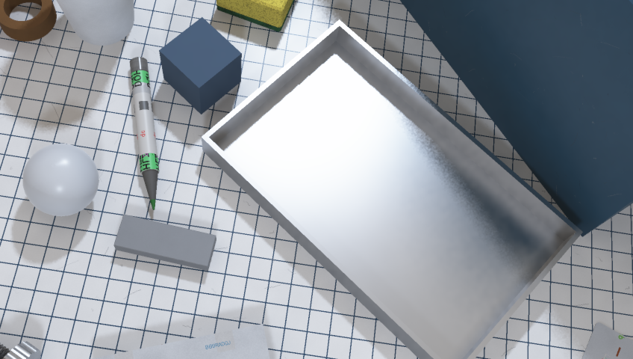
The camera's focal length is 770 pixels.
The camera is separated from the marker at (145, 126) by 64.0 cm.
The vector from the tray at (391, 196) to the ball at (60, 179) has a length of 26.6 cm.
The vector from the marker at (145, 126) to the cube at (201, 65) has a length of 6.9 cm.
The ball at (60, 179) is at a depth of 57.4 cm.
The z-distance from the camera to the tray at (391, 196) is 65.2 cm.
